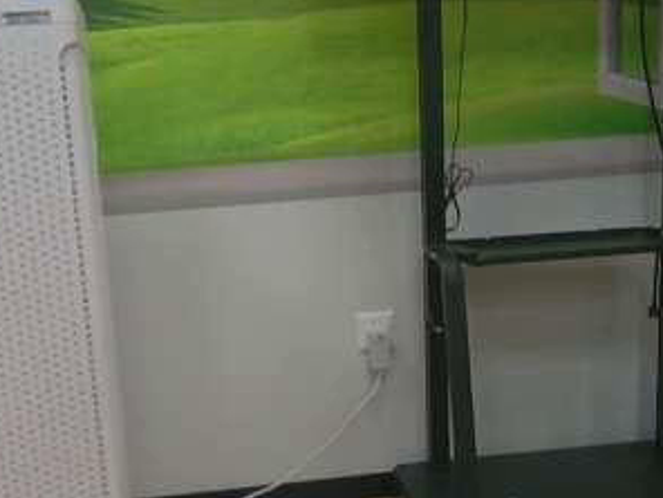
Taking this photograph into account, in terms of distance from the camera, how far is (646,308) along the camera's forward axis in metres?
2.085

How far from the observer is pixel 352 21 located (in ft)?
6.097

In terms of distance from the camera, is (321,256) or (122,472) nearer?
(122,472)

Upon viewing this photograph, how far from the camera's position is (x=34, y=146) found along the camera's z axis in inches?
50.88

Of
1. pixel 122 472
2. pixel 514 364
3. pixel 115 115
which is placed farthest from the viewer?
pixel 514 364

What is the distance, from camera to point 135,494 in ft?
6.201

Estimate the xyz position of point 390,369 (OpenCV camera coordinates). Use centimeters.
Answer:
(12.8, 26.8, 197.6)

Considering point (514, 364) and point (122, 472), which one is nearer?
point (122, 472)

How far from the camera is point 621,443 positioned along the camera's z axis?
2.119 metres

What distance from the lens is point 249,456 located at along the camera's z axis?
1.939m

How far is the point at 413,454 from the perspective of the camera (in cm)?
201.4

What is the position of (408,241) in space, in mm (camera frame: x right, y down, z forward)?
(162, -14, 1946)

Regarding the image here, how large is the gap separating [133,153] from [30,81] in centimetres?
52.4

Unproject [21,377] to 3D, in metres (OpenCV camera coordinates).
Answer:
(-0.483, 0.200, 1.330)

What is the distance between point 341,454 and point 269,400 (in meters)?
0.210

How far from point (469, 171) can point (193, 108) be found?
0.597m

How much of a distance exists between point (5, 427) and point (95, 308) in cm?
23.6

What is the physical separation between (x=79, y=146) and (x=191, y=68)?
53.7 cm

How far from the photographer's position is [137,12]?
1.766 m

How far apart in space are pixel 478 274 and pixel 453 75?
432mm

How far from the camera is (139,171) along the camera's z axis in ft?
5.933

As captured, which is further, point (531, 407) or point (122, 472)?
point (531, 407)

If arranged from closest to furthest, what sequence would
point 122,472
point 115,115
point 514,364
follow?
point 122,472 < point 115,115 < point 514,364
